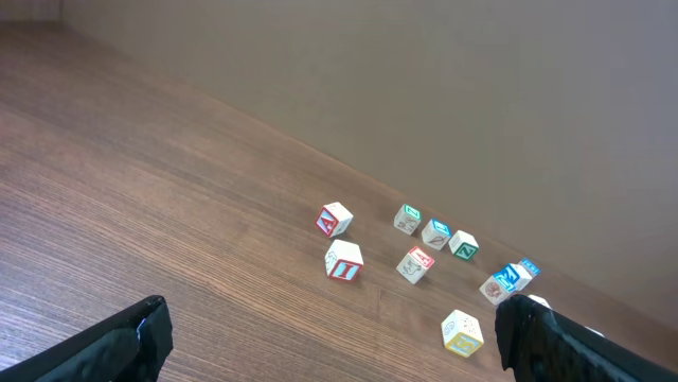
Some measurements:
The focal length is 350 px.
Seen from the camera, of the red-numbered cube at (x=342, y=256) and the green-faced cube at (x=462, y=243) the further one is the green-faced cube.
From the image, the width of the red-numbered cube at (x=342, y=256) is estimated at 3.9 centimeters.
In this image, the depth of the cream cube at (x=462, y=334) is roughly 34.6 centimeters.
